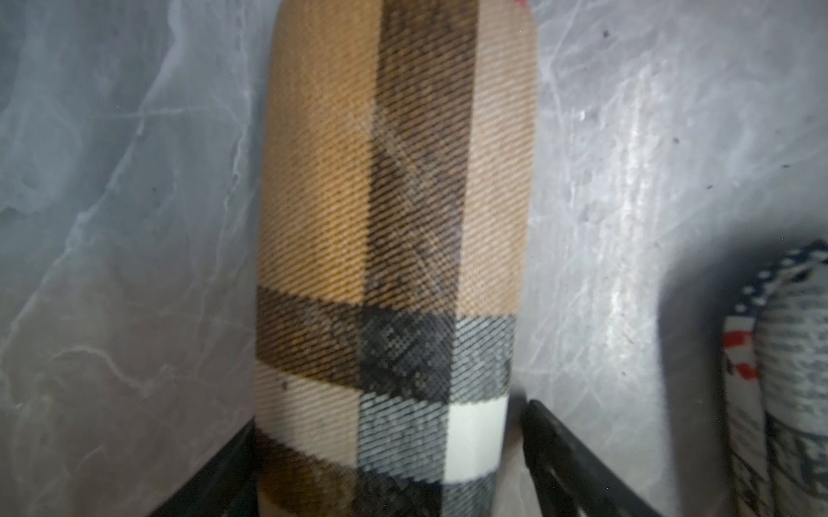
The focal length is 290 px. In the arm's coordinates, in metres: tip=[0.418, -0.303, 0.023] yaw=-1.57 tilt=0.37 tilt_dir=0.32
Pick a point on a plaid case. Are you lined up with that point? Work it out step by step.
Plaid case: pixel (401, 133)
Going straight down, the gripper lands at: (405, 417)
Offset right in the image ≈ 0.002 m
Offset up in the image ≈ 0.078 m
Image right, in the arm's axes = (cos(yaw), sin(yaw)) = (cos(-1.57), sin(-1.57)) = (0.001, -1.000)
Image up, in the arm's axes = (-sin(yaw), cos(yaw)) = (1.000, 0.001)
Move = offset right × image right + offset up × image up = 0.002 × (0.001, -1.000) + 0.078 × (1.000, 0.001) = (0.078, -0.002) m
New position = tip + move = (0.418, -0.303) + (0.078, -0.002) = (0.496, -0.305) m
Distance to move = √(0.078² + (-0.002)²) = 0.078 m
Lined up (within 0.02 m)? 0.078 ≥ 0.02, so no
